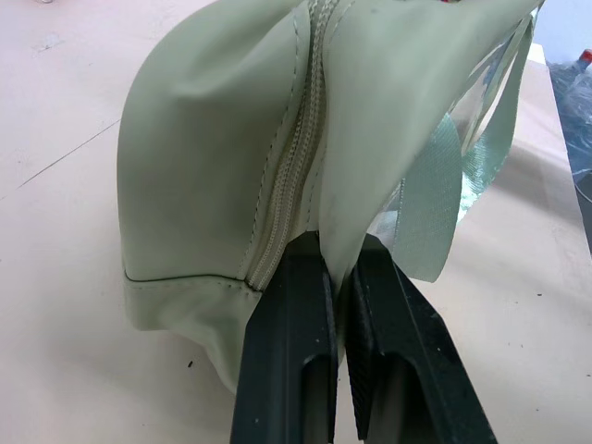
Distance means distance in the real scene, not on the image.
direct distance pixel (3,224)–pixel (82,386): 121 mm
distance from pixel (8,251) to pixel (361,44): 225 mm
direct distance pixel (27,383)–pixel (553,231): 359 mm
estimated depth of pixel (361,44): 80 mm
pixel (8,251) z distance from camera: 205 mm
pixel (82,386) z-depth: 162 mm
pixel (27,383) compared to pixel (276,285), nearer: pixel (276,285)
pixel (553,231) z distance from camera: 294 mm
